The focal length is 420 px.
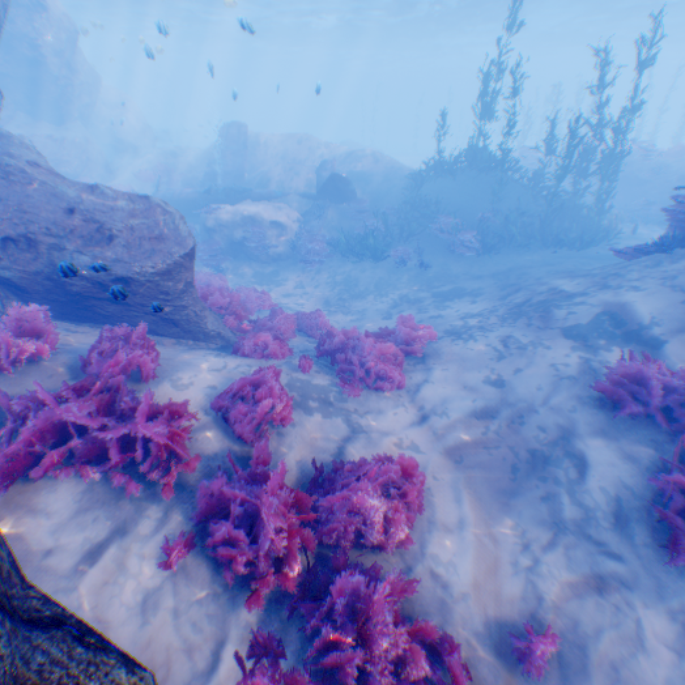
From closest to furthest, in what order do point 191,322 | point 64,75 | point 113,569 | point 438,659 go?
point 113,569 < point 438,659 < point 191,322 < point 64,75

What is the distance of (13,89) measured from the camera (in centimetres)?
2105

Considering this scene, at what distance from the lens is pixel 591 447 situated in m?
6.04

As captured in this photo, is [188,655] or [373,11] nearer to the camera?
[188,655]

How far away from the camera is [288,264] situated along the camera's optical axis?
17432 mm

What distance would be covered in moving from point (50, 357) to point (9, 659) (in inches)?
191

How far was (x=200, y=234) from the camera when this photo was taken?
19510 millimetres

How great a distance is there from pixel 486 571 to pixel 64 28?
30051 millimetres

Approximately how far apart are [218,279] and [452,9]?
35.7 meters

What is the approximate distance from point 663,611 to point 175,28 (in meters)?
57.3

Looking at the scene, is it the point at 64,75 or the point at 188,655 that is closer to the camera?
the point at 188,655

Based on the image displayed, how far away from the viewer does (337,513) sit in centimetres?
492

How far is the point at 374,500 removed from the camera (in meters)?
4.90

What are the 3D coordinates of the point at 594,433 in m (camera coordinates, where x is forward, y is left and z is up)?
(6.19, -3.55, -1.25)

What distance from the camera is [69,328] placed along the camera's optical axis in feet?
26.3

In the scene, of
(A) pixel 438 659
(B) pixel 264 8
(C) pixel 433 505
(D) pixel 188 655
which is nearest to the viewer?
(D) pixel 188 655

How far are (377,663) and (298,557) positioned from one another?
1098 mm

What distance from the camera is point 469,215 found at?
17.1 meters

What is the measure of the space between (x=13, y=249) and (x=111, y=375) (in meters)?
4.03

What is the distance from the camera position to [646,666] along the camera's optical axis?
4350mm

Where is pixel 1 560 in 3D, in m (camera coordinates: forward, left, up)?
(2.72, 2.20, -1.39)

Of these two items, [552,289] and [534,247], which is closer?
[552,289]

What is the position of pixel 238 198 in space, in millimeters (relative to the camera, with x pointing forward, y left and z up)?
(19500, 5038, 7020)
